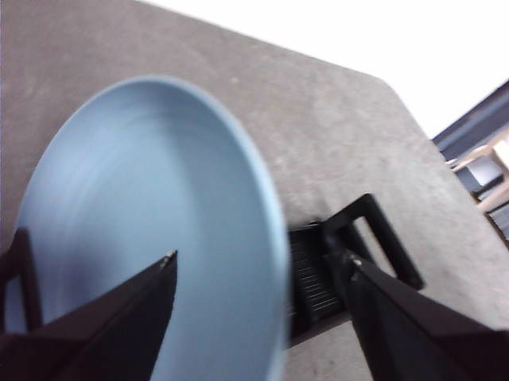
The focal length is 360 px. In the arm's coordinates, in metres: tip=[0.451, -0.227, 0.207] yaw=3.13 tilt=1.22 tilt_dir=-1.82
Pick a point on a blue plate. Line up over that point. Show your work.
Blue plate: pixel (153, 172)
Where the gripper would land: (260, 263)
Error right in the image: about -0.039 m
Error up in the image: about 0.081 m
Image right, in the arm's axes = (cos(yaw), sin(yaw)) = (cos(3.13), sin(3.13)) = (-1.000, 0.012)
Image up, in the arm's axes = (-sin(yaw), cos(yaw)) = (-0.012, -1.000)
Move = error right * image right + error up * image up = -0.039 * (-1.000, 0.012) + 0.081 * (-0.012, -1.000) = (0.038, -0.081) m
Goal = tip + move = (0.451, -0.227) + (0.038, -0.081) = (0.489, -0.308) m
Distance to move = sqrt(0.038^2 + (-0.081)^2) = 0.089 m
Lined up to begin with (within 0.02 m)? 0.089 >= 0.02, so no
